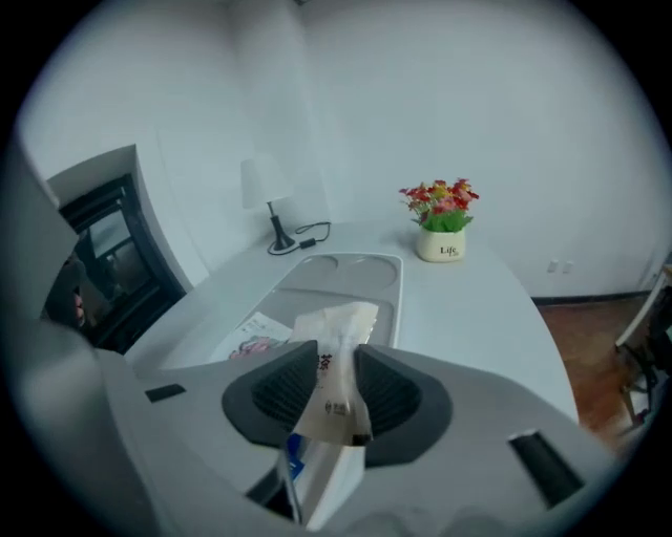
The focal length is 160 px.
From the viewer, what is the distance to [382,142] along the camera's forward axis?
63.1 cm

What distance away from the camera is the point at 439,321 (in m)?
0.23

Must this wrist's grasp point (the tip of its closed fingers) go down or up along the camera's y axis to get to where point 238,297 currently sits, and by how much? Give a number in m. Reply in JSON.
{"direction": "down", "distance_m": 0.037}

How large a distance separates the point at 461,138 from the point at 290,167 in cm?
85.3

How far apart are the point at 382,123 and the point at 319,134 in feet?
1.01

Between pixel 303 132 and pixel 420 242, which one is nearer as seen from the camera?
pixel 420 242

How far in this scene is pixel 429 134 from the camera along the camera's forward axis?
0.56 meters

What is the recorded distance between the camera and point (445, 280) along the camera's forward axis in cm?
29.7

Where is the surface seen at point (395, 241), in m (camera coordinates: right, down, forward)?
(0.186, -0.077, 0.492)

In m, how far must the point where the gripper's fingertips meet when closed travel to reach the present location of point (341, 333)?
0.02

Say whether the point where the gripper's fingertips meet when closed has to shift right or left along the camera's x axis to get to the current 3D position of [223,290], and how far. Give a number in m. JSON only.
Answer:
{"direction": "left", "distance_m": 0.367}

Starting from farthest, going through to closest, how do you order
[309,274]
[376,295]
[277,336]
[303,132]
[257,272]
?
[303,132] → [257,272] → [309,274] → [376,295] → [277,336]

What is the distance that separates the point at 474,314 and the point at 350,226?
590 millimetres

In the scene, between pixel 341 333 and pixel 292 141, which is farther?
pixel 292 141

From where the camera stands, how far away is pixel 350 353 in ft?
0.36

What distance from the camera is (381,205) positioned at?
790mm

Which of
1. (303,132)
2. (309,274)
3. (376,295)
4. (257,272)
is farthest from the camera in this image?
(303,132)

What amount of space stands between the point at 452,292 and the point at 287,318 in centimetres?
29.8

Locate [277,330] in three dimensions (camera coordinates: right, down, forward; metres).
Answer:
(-0.072, 0.078, 0.174)

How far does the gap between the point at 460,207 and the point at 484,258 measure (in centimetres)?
17.4

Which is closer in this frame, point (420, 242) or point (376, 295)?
point (376, 295)

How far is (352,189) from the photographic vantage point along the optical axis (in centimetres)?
79.0

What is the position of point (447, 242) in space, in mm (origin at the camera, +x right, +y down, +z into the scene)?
(250, -52, 317)

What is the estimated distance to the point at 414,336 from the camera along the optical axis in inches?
8.53

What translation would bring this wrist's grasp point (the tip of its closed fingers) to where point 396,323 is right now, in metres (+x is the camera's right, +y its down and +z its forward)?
(0.068, 0.008, 0.047)

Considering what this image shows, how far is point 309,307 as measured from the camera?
0.20 meters

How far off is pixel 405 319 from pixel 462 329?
0.09 meters
